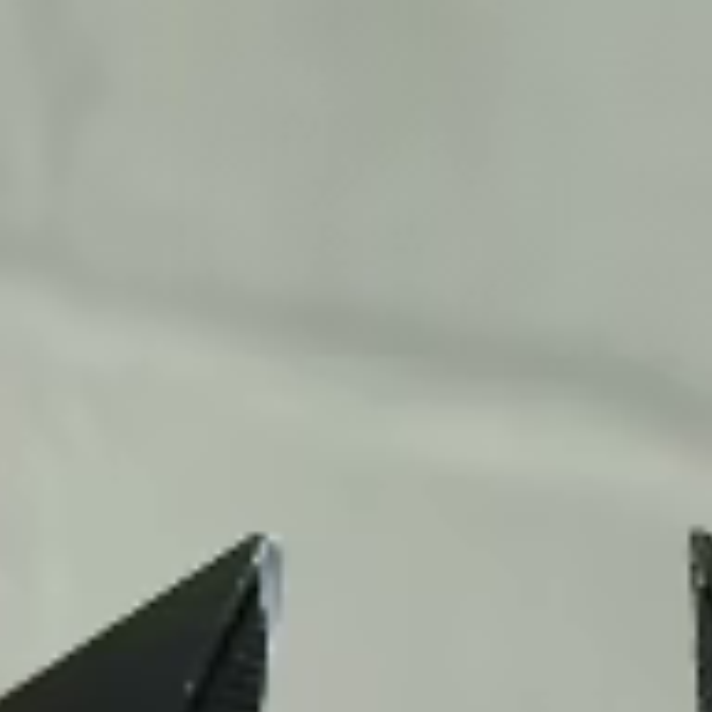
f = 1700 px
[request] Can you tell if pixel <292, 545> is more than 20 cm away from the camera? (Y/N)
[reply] Y
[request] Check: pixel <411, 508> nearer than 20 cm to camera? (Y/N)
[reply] N
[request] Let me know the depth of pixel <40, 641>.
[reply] 41.7 cm
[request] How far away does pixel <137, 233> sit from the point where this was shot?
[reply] 37.0 cm
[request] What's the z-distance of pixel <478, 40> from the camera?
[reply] 32.4 cm
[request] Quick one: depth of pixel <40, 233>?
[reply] 38.0 cm
